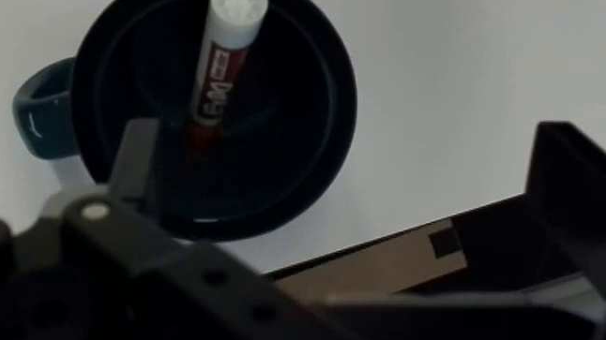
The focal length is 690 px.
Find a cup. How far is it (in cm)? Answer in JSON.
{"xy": [239, 185], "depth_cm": 27.9}
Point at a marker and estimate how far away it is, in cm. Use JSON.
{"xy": [239, 1], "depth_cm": 22.0}
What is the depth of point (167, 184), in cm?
28.3
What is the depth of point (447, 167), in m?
0.343
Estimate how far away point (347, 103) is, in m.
0.240
